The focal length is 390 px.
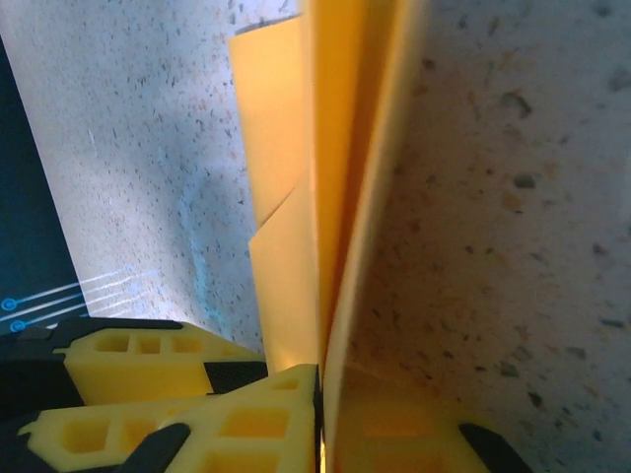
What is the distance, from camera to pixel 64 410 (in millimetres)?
95

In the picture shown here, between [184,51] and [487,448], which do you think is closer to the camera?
[487,448]

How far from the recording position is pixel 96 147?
0.245 m

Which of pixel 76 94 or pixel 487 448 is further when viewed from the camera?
pixel 76 94

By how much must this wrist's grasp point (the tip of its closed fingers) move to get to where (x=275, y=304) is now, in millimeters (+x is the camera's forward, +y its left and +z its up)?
(24, 14, 15)

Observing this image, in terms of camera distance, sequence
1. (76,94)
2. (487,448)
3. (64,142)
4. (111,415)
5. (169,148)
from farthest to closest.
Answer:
1. (64,142)
2. (76,94)
3. (169,148)
4. (111,415)
5. (487,448)

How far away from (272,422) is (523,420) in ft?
0.142

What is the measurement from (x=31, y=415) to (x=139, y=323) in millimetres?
46

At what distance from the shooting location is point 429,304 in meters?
0.073

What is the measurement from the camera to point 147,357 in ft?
0.398

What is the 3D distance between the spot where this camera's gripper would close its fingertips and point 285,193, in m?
0.048

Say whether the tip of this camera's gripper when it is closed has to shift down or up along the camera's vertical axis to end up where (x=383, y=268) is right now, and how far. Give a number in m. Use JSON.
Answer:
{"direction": "up", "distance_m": 0.029}

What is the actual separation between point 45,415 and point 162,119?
0.347 ft

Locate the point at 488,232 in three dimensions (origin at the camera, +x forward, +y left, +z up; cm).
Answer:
(6.0, -2.7, 0.1)

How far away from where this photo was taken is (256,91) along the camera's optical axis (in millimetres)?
96

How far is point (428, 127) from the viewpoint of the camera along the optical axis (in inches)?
2.49

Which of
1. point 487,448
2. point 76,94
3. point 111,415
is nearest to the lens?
point 487,448

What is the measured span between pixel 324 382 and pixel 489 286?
45 mm

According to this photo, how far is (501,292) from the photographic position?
6.1 centimetres

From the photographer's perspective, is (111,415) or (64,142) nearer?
(111,415)

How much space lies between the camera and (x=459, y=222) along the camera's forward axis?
0.208 feet

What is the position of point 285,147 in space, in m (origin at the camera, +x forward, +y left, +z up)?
(0.093, 0.008, 0.022)

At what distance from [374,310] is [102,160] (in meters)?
0.227

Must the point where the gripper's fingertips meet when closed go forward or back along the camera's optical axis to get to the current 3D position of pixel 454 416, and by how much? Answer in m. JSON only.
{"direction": "back", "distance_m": 0.029}

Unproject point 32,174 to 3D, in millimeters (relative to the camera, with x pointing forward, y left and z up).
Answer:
(523, 390, 90)

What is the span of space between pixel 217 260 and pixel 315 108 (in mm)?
83

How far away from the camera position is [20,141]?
0.508 metres
